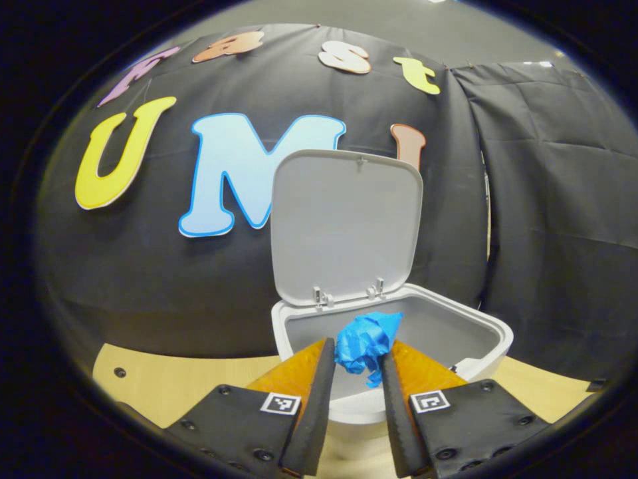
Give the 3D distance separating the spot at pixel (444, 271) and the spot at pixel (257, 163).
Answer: Approx. 60.6 centimetres.
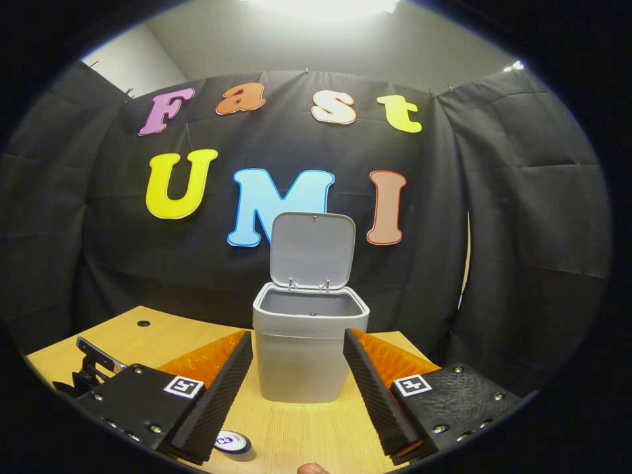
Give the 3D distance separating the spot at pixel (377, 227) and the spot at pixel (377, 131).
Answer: Approx. 44.1 centimetres.
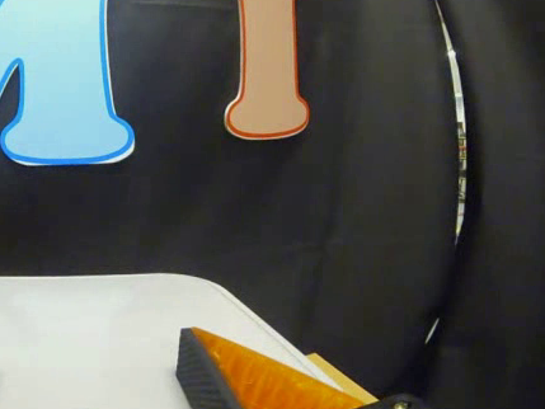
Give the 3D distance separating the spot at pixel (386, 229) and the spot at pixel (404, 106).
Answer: Approx. 22.2 centimetres.
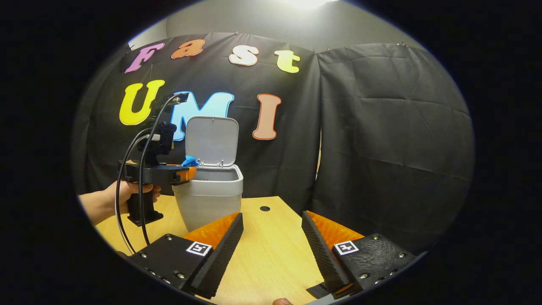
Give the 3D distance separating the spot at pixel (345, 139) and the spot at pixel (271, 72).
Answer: Approx. 63.6 centimetres.
